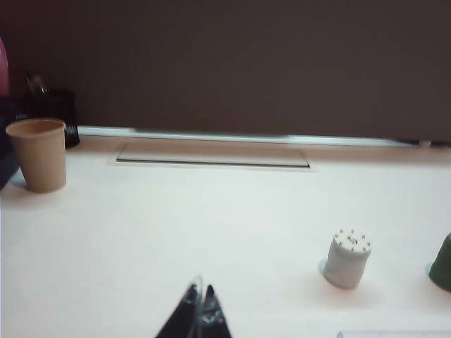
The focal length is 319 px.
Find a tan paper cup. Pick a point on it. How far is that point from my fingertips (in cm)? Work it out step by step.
Where the fingertips would meet: at (200, 298), depth ≈ 9.5 cm
Tan paper cup: at (39, 154), depth ≈ 45.2 cm
Forward = object depth - fingertip depth = 45.2 - 9.5 = 35.7 cm
Right of the fingertips ≈ -26.0 cm
Down from the fingertips ≈ -5.9 cm
Distance = √(forward² + right² + down²) = √(35.7² + (-26.0)² + (-5.9)²) = 44.6 cm
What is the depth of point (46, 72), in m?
0.642
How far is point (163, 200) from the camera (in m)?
0.481
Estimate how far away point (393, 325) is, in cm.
30.4
